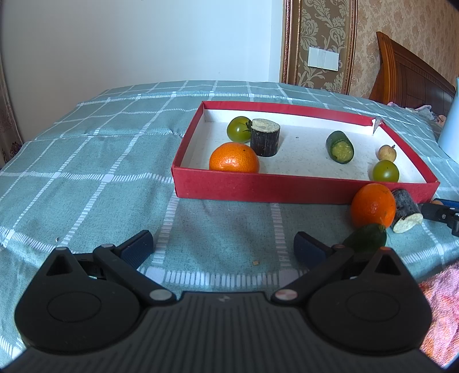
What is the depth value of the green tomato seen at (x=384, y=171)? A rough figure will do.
18 centimetres
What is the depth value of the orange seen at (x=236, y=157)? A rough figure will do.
17 centimetres
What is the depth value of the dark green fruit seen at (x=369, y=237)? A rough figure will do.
12 centimetres
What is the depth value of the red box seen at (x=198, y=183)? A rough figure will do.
17 centimetres
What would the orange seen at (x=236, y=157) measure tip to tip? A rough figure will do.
4 centimetres
